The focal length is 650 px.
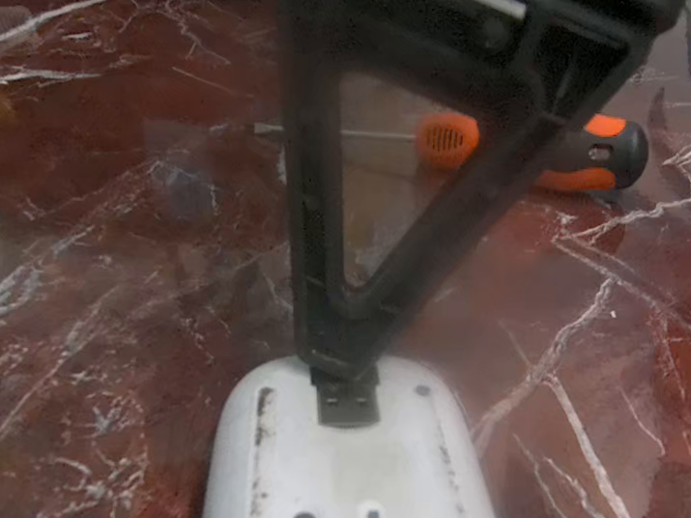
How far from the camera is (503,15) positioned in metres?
0.11

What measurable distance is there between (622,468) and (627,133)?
0.424ft

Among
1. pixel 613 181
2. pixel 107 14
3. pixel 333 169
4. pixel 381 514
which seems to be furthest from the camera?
pixel 107 14

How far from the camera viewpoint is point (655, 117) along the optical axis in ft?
1.02

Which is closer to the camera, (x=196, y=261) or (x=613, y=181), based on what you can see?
(x=196, y=261)

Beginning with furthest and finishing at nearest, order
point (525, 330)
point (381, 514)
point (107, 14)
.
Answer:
point (107, 14) → point (525, 330) → point (381, 514)

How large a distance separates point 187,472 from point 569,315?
4.65 inches

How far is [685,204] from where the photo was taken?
0.25 metres

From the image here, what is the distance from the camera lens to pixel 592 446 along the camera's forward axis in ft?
0.50

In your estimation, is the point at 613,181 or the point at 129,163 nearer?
the point at 613,181

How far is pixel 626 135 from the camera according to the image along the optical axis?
0.24m

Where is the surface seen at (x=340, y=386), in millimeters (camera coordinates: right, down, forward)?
(-1, 25, 133)

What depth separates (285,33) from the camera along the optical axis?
0.373ft

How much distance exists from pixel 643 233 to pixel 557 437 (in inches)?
4.11

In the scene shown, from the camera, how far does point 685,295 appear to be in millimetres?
201

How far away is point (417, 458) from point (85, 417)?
3.49 inches

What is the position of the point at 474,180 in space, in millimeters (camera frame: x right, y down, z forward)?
(24, -13, 122)

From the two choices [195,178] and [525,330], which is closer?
[525,330]

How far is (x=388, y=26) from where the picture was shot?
114mm

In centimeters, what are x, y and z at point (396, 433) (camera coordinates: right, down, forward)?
(1.0, 3.2, 12.1)

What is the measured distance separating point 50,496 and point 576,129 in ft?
0.42

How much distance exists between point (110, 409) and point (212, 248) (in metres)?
0.07

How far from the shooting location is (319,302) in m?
0.13
